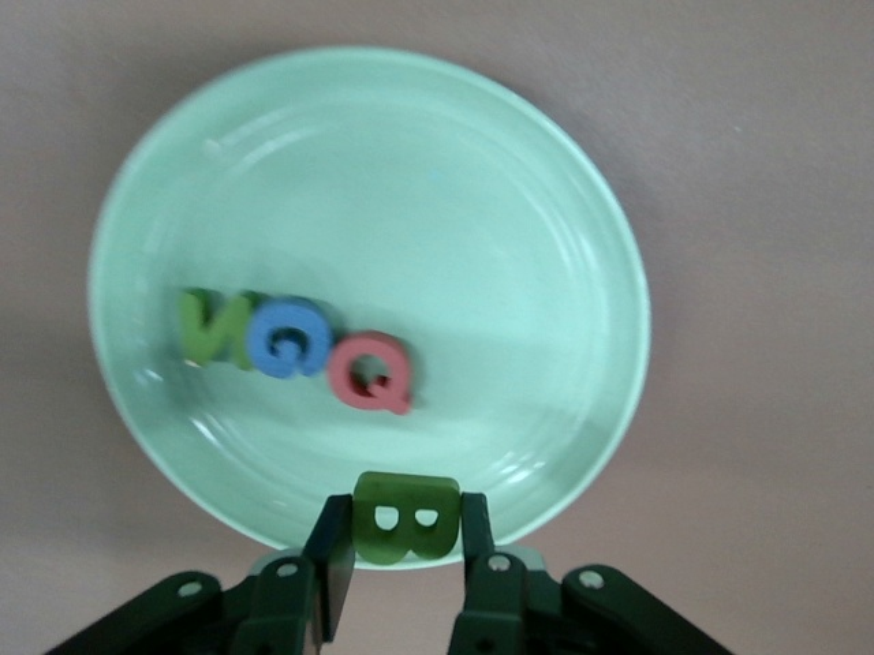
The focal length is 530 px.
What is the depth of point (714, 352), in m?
0.211
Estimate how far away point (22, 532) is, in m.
0.255
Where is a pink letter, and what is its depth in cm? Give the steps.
Position in the image: (387, 392)
Edges: (328, 373), (410, 373)
Span in the image = 410 − 328 = 82 px
Real span ≈ 3.2 cm
Depth = focal length × real span ÷ span in the image = 530 × 3.2 ÷ 82 = 20.7 cm
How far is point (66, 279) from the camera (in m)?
0.209
